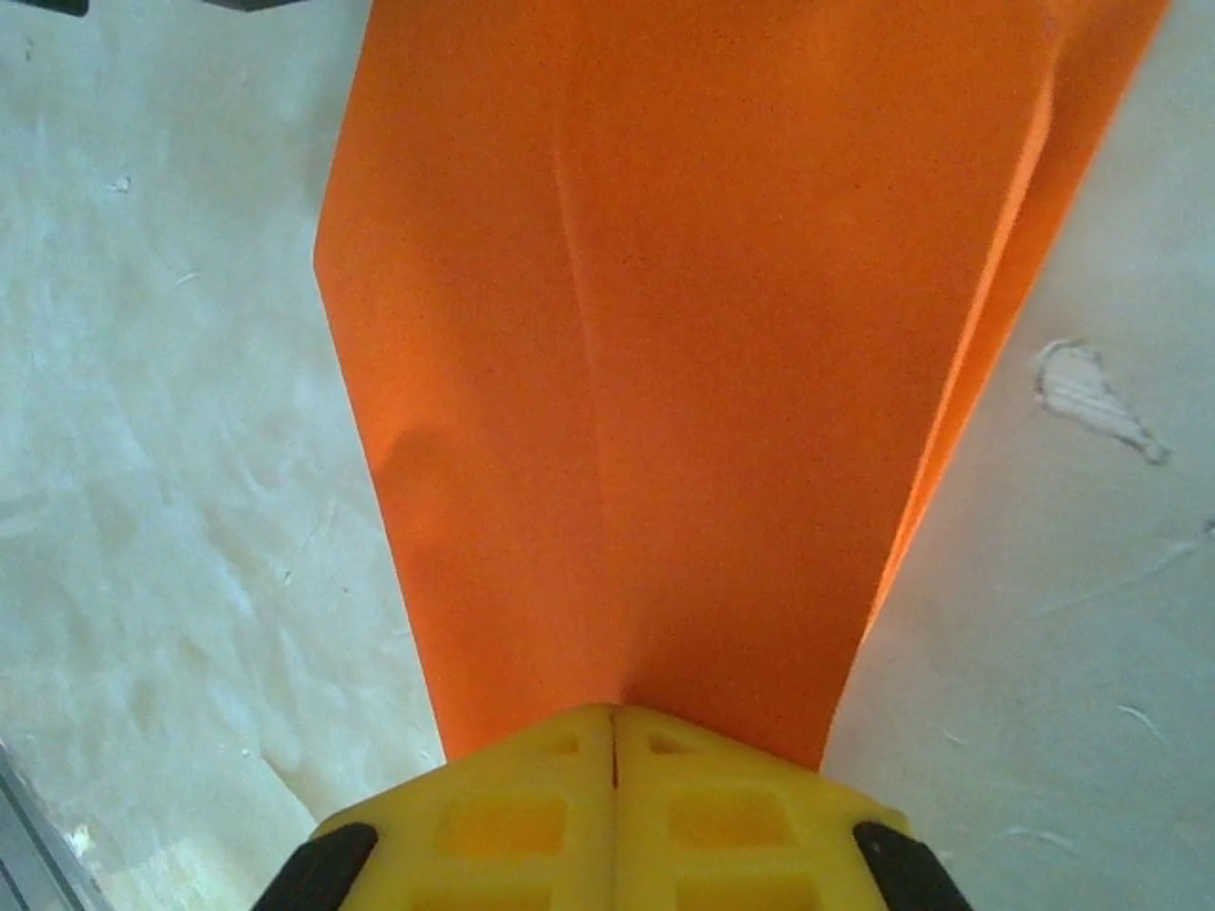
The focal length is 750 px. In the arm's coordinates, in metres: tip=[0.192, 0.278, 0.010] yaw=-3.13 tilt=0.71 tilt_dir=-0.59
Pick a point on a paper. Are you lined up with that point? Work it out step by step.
Paper: pixel (703, 342)
Where the gripper would land if lowered vertically: (625, 737)
Gap right in the image ≈ 0.014 m
Gap up in the image ≈ 0.049 m
Image right, in the arm's axes = (cos(yaw), sin(yaw)) = (cos(-3.13), sin(-3.13)) = (-1.000, -0.012)
Image up, in the arm's axes = (-sin(yaw), cos(yaw)) = (0.012, -1.000)
Move = gap right × image right + gap up × image up = 0.014 × (-1.000, -0.012) + 0.049 × (0.012, -1.000) = (-0.013, -0.049) m
New position = tip + move = (0.192, 0.278) + (-0.013, -0.049) = (0.179, 0.229) m
Length of the move = √((-0.013)² + (-0.049)²) = 0.051 m
Lined up (within 0.02 m)? 0.051 ≥ 0.02, so no
